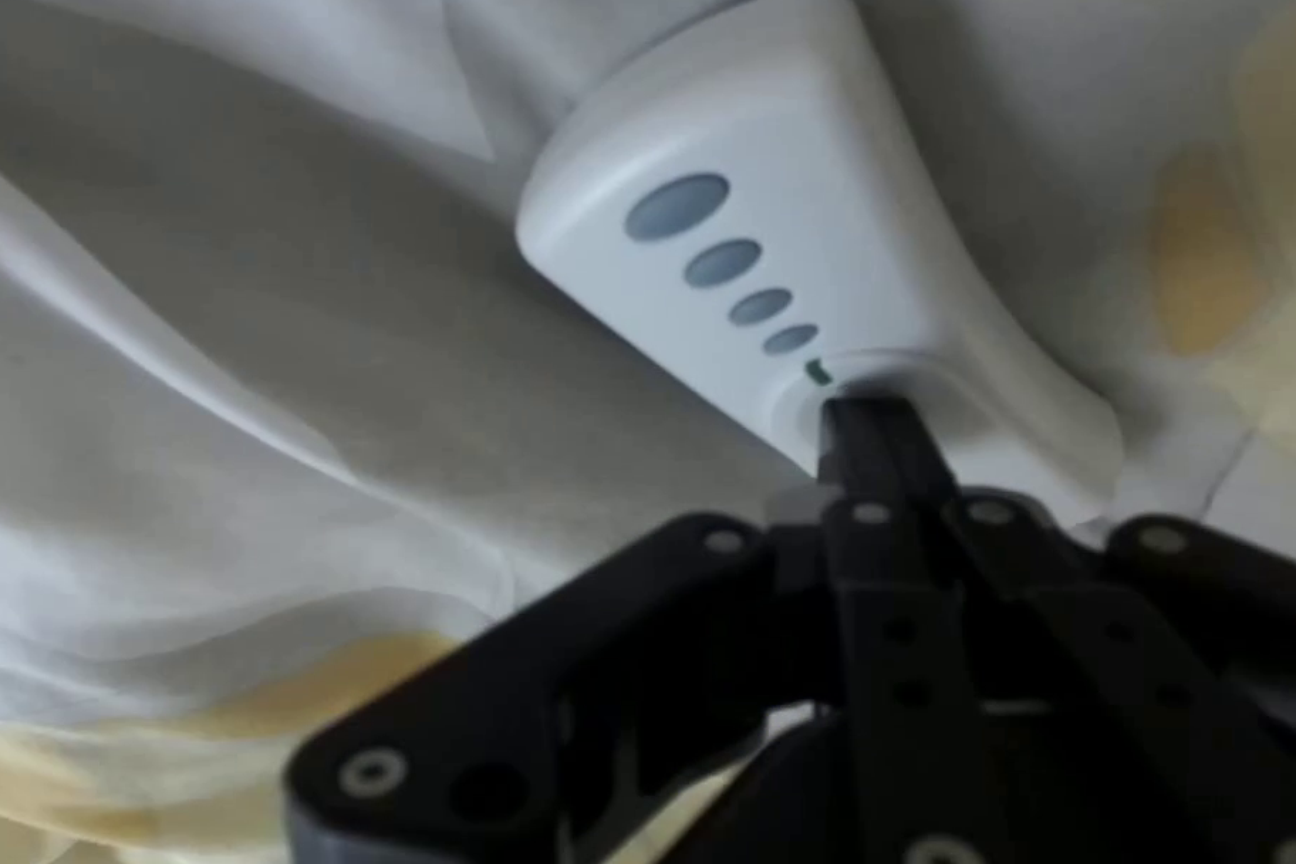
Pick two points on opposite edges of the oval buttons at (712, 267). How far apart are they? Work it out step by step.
Physical span ~ 1.2 cm
Edges: (687, 280), (758, 245)
Span in pixels = sqrt((758 - 687)**2 + (280 - 245)**2) = 79 px
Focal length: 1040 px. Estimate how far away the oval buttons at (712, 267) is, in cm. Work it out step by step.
Distance from the camera = focal length * physical span / span in pixels = 1040 * 1.2 / 79 = 15.8 cm
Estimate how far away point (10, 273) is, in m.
0.144
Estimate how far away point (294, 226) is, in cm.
17.3
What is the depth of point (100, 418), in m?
0.157
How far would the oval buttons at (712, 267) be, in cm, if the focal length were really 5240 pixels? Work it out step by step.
Distance from the camera = focal length * physical span / span in pixels = 5240 * 1.2 / 79 = 79.6 cm
